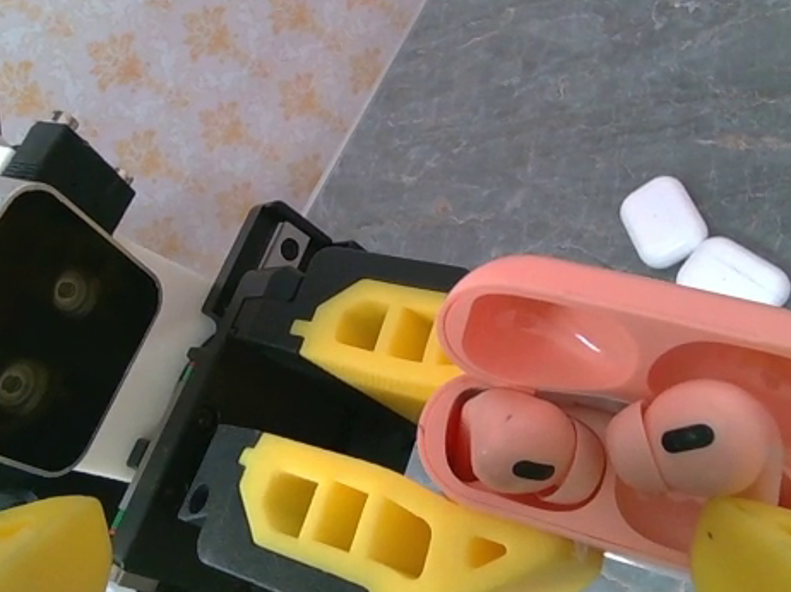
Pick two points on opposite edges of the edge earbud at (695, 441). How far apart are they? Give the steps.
True size ~ 1.6 cm
Opposite edges: (690, 496), (701, 380)
Size in the image = sqrt((701 - 690)**2 + (496 - 380)**2) = 117 px
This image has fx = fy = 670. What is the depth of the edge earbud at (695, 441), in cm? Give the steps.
Depth = focal length * true size / size in the image = 670 * 1.6 / 117 = 9.2 cm
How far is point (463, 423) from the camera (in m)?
0.105
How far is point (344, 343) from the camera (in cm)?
13.7
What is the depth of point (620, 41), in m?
0.523
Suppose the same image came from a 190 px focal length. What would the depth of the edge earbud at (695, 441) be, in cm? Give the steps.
Depth = focal length * true size / size in the image = 190 * 1.6 / 117 = 2.6 cm
